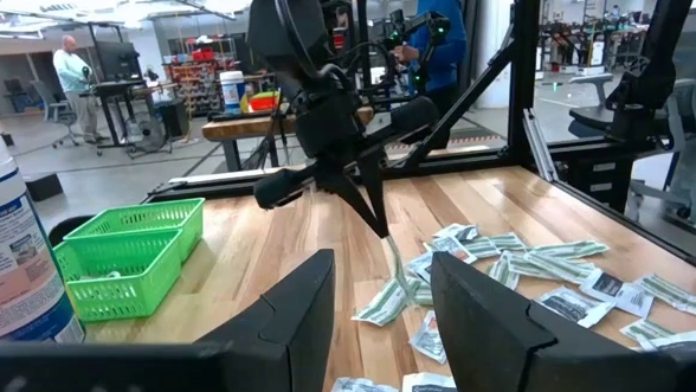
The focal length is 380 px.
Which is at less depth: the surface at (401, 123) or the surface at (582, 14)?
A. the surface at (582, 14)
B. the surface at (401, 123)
B
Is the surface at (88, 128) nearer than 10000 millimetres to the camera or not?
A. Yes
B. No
A
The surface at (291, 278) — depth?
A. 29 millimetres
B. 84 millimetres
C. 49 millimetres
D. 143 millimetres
B
